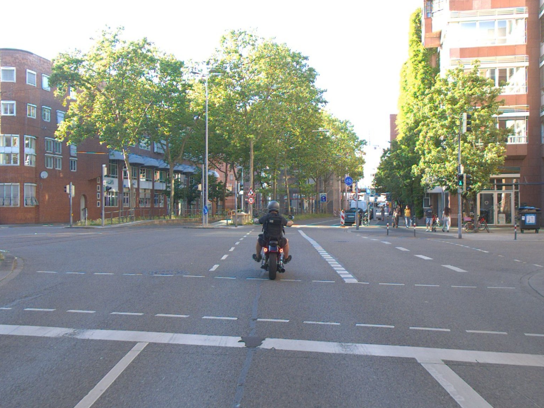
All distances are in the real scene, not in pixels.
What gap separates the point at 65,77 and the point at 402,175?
29319mm

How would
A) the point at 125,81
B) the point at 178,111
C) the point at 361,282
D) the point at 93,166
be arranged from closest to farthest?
the point at 361,282 → the point at 125,81 → the point at 178,111 → the point at 93,166

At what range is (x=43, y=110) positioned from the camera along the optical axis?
210 feet

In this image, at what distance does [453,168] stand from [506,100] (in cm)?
773

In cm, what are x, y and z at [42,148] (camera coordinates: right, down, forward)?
(-2547, -585, 6390)

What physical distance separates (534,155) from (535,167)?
87cm

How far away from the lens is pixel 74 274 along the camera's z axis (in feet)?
41.6

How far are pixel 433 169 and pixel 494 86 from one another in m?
11.8

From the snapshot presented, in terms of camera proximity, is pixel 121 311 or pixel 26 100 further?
pixel 26 100

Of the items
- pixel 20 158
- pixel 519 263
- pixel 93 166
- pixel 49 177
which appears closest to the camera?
pixel 519 263

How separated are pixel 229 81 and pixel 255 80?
7.55m

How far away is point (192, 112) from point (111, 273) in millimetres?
50859

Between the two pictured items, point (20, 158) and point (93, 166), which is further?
point (93, 166)

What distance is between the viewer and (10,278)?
12.1 metres

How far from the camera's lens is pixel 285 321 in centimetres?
754

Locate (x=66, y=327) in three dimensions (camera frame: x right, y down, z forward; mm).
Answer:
(-2591, 1477, 7255)

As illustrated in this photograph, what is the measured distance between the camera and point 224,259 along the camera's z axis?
53.0ft

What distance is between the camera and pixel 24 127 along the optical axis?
201 ft

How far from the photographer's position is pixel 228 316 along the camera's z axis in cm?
797

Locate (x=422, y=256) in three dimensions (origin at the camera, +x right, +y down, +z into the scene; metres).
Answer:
(4.56, 1.50, 17.05)

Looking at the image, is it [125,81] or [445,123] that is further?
[125,81]

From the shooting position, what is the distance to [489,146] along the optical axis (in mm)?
33477

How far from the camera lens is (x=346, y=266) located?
1436cm
